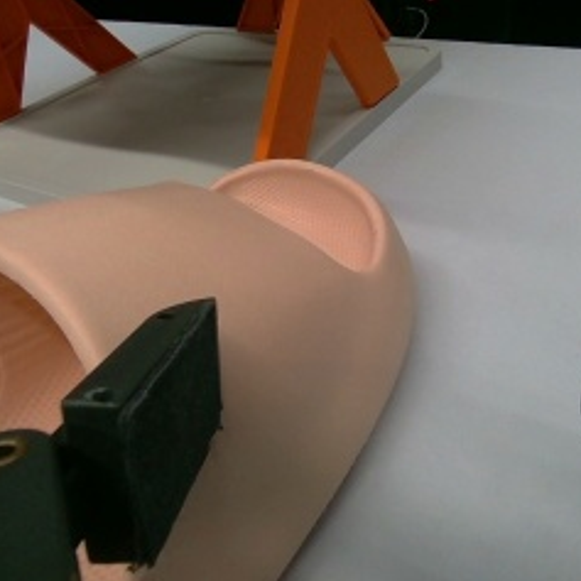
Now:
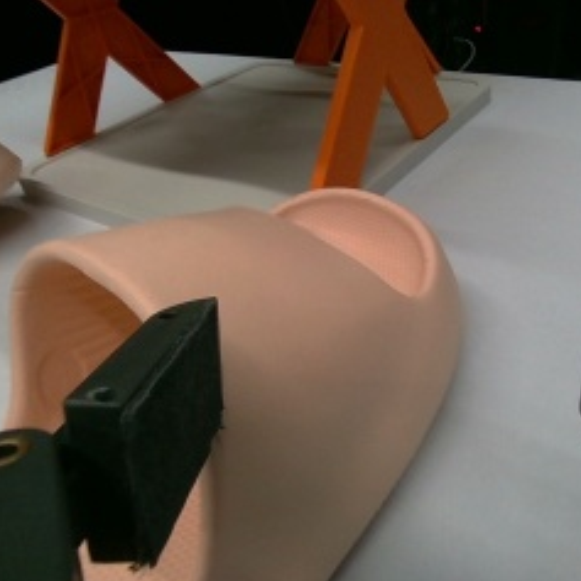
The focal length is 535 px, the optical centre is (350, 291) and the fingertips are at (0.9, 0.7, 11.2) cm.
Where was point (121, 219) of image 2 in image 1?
[42, 197]
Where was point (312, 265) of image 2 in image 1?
[249, 243]
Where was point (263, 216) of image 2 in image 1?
[198, 192]
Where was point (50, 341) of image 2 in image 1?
out of view
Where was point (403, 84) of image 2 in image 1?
[349, 50]
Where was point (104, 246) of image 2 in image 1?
[6, 229]
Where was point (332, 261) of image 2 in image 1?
[271, 236]
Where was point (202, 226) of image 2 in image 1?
[126, 204]
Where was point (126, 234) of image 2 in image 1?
[35, 214]
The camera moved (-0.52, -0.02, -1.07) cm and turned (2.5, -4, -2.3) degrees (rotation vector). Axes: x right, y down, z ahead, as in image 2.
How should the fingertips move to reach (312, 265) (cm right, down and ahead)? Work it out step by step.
Match in image 1: (249, 243)
Lens distortion: small
With the camera's turn undone = (249, 243) rotated by (-2.5, 4, 2.3) degrees = (289, 264)
Parallax in x = 289 - 312 = -23 px
Pixels from centre = 289 - 350 = -61 px
Depth = (focal length * move right - pixels from centre * move ahead) / parallax = (535 * (-0.52) - (-61) * (-1.07)) / (-23) = (-278.2 - 65.27) / (-23) = -343.47 / (-23) = 14.9 cm
Right of the camera = (x - centre x) * depth / focal length = (312 - 350) * 14.9 / 535 = -1.1 cm
Down from the camera = (y - centre y) * depth / focal length = (265 - 291) * 14.9 / 535 = -0.7 cm
From the fingertips = (right, down, depth) - fingertips = (-1.1, -0.7, 14.9) - (0.9, 0.7, 11.2) = (-2.0, -1.4, 3.7) cm
Is that point where the fingertips would close? no
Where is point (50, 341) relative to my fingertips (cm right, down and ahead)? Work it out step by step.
Match in image 1: out of view, so can't triangulate
Estimated depth: about 15.2 cm
Right of the camera = (x - centre x) * depth / focal length = (50 - 350) * 15.2 / 535 = -8.5 cm
Down from the camera = (y - centre y) * depth / focal length = (341 - 291) * 15.2 / 535 = 1.4 cm
From the fingertips = (right, down, depth) - fingertips = (-8.5, 1.4, 15.2) - (0.9, 0.7, 11.2) = (-9.4, 0.7, 4.0) cm
Is that point where the fingertips would close? no
